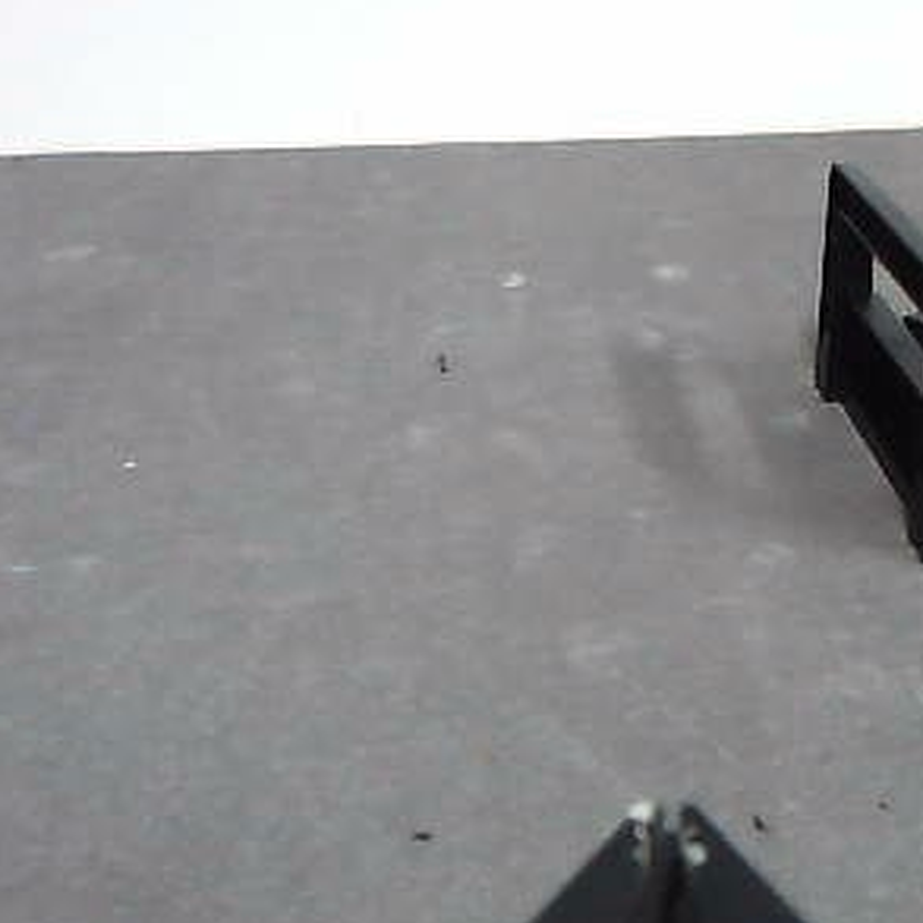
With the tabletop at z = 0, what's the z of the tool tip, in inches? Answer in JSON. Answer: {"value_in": 4.8}
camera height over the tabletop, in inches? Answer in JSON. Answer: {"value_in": 8.5}
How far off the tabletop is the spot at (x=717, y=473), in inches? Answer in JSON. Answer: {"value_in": 0.0}
